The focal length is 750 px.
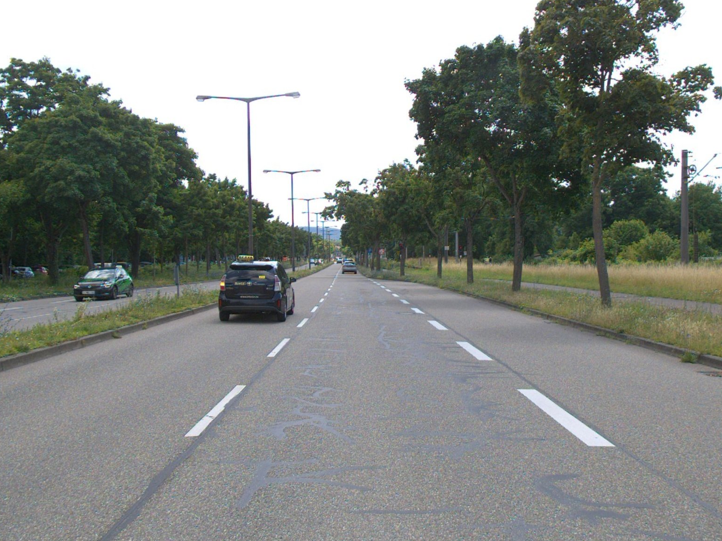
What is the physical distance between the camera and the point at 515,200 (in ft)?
110

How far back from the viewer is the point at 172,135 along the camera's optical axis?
7103cm

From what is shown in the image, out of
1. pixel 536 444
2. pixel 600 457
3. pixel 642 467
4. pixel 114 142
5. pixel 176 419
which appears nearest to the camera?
pixel 642 467

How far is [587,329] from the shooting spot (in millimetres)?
18479

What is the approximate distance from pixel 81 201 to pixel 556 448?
149ft

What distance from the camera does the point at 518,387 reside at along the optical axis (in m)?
9.66

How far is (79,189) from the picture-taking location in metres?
43.0

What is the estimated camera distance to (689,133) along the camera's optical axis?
1927cm

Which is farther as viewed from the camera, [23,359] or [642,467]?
[23,359]

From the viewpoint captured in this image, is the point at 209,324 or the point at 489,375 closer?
the point at 489,375

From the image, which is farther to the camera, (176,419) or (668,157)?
(668,157)

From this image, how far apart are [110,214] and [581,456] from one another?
59906 mm

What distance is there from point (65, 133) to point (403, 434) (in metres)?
42.8

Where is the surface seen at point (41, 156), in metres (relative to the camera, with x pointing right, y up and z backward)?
(-18.46, 6.28, -43.99)

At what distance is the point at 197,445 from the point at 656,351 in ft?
32.9

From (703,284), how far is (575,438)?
2708 cm

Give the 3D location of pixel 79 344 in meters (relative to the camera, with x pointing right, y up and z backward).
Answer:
(-4.94, -1.23, -13.36)

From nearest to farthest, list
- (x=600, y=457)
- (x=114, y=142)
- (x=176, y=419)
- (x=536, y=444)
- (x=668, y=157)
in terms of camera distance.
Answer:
(x=600, y=457)
(x=536, y=444)
(x=176, y=419)
(x=668, y=157)
(x=114, y=142)

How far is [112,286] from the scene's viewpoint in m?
35.4

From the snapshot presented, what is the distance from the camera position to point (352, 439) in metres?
6.67

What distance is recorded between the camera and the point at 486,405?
8.45 metres

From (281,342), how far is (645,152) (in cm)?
1245

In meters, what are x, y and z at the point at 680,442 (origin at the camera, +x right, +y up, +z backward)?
(2.86, -1.47, -6.70)
